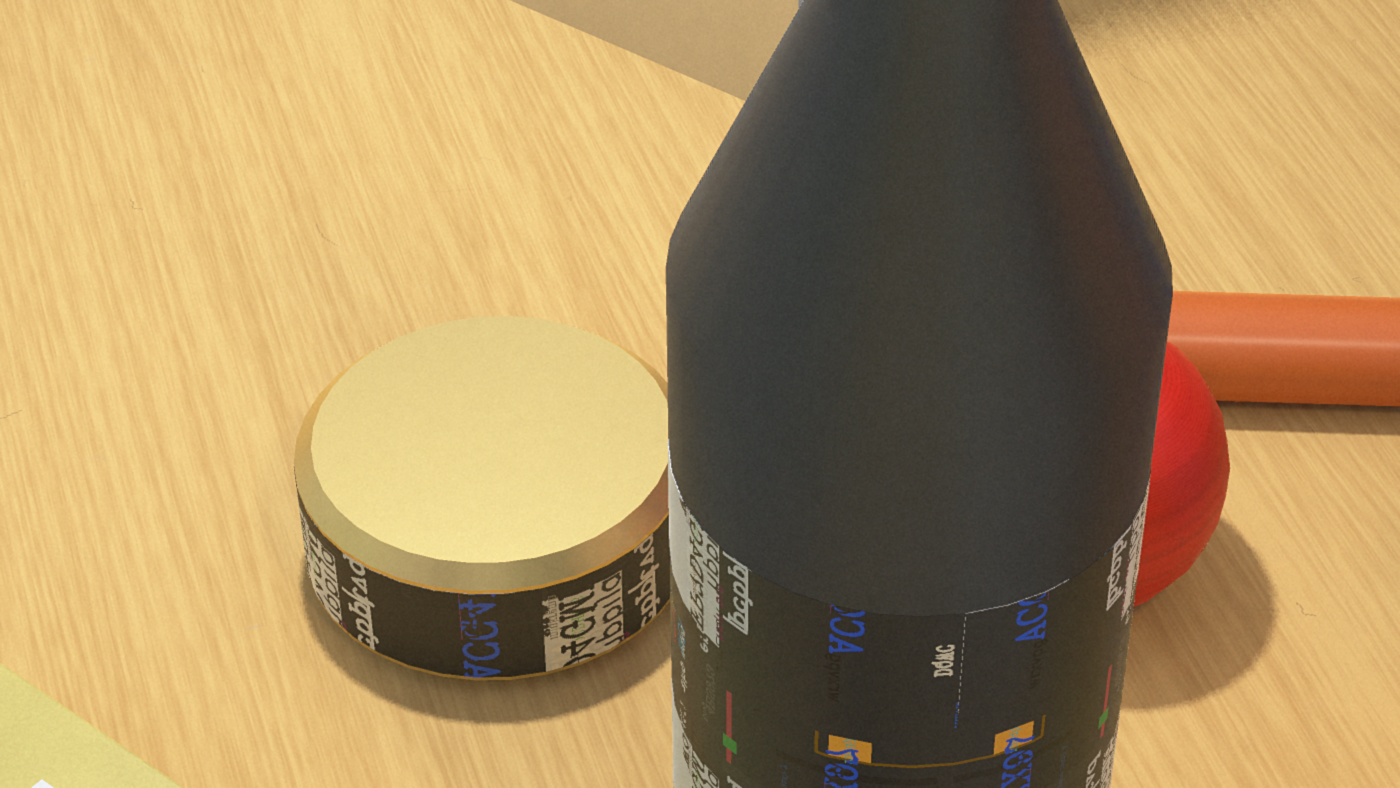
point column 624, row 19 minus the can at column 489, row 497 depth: 169 millimeters
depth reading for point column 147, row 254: 760 millimeters
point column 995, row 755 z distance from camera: 486 millimeters
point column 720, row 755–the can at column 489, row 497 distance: 153 millimeters
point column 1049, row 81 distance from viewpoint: 428 millimeters
